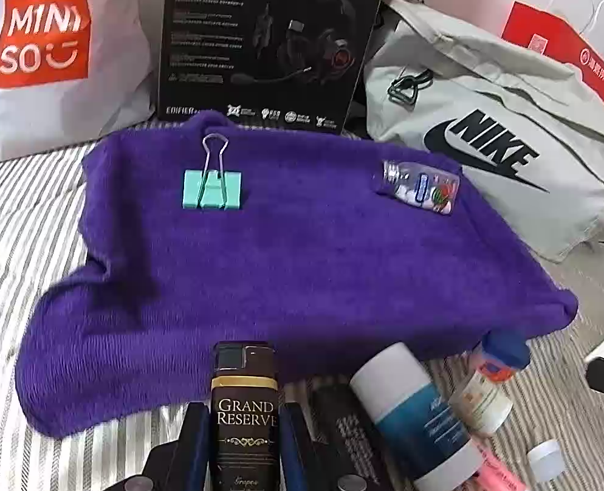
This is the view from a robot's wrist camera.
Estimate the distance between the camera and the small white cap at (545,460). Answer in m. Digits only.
0.162
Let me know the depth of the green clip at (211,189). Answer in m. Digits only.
0.263
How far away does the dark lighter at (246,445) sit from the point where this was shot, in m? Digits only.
0.102
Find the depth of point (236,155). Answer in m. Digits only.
0.308
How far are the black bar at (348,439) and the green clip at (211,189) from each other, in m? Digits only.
0.190
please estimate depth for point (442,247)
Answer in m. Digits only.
0.305
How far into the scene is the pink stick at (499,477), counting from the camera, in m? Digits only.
0.153
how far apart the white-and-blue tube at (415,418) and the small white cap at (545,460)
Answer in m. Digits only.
0.108
